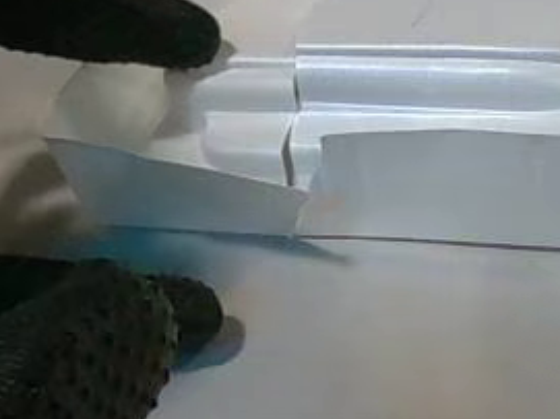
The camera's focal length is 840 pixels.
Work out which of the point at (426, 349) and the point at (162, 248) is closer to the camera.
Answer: the point at (426, 349)
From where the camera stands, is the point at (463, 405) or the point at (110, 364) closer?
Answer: the point at (110, 364)
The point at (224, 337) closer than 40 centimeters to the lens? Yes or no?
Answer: yes
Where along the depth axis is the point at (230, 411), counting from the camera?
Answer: 16.5 centimeters
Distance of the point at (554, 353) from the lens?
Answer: 15.6 centimeters
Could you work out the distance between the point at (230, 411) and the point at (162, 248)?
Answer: 5.4 centimeters
